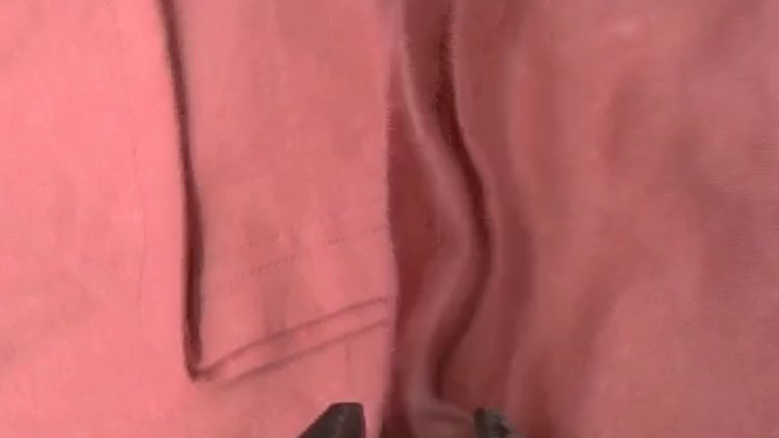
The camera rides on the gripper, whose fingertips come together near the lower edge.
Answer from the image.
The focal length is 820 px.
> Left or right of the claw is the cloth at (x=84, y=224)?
The answer is left.
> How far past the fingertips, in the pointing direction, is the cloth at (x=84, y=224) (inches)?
Roughly 2.9 inches ahead of the tips.
